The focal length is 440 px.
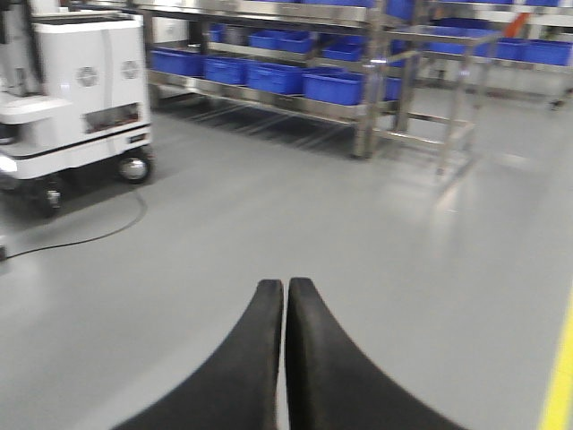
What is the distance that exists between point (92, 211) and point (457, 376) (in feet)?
5.67

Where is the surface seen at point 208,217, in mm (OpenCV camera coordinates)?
(-384, 83, 2145)

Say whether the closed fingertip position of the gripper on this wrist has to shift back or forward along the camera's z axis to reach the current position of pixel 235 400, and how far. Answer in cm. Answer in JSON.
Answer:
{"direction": "back", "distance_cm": 5.6}

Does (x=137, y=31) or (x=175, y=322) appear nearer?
(x=175, y=322)

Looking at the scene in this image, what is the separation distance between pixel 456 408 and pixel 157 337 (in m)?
0.90

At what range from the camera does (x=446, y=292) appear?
5.466ft

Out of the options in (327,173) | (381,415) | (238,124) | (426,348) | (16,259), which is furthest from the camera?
(238,124)

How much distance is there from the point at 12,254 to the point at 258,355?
80.32 inches

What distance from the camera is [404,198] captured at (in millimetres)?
2397

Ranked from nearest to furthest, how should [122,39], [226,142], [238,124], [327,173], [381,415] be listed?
1. [381,415]
2. [122,39]
3. [327,173]
4. [226,142]
5. [238,124]

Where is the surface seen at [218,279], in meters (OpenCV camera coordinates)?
(-0.262, 0.305, 1.690)

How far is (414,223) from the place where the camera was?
2.14 meters

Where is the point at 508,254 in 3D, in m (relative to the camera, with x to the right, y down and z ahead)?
(0.945, 0.235, 1.915)

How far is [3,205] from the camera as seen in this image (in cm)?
217.6

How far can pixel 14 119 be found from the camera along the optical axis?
5.874ft

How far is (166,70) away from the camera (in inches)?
138.79

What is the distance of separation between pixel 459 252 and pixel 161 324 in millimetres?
1257

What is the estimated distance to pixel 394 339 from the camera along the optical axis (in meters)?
1.43

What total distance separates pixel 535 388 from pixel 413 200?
122.7 cm

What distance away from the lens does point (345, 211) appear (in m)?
2.24

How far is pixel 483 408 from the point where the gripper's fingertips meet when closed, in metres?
1.32

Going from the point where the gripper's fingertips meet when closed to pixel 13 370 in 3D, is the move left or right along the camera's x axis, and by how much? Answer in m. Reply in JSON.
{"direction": "left", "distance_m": 0.781}

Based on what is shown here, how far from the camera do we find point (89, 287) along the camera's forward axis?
162.4 cm

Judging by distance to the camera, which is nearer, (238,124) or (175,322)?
(175,322)

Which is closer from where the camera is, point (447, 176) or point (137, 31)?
point (137, 31)

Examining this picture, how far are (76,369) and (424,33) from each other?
7.894 feet

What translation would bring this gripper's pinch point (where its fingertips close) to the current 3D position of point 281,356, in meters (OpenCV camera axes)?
(-0.002, 0.012, 0.000)
